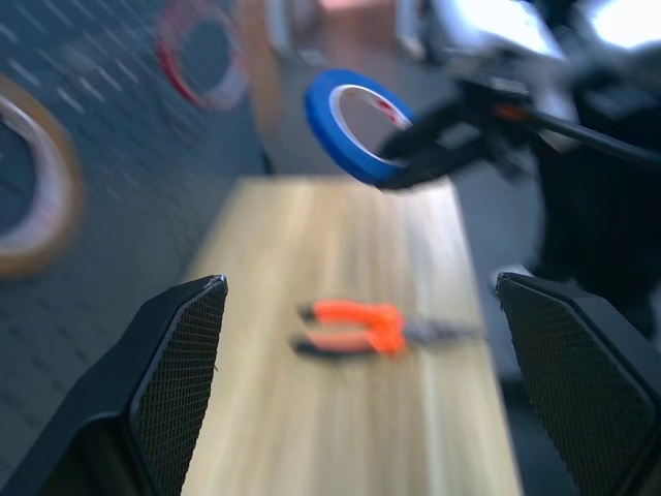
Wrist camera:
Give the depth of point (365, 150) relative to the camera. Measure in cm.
Close to 28.6 cm.
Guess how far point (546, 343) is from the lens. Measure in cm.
The depth is 8.2 cm.
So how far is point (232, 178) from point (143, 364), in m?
Around 0.487 m, point to point.
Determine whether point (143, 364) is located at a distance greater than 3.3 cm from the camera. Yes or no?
Yes
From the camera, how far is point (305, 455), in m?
Depth: 0.270 m.
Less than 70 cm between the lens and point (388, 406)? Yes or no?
Yes
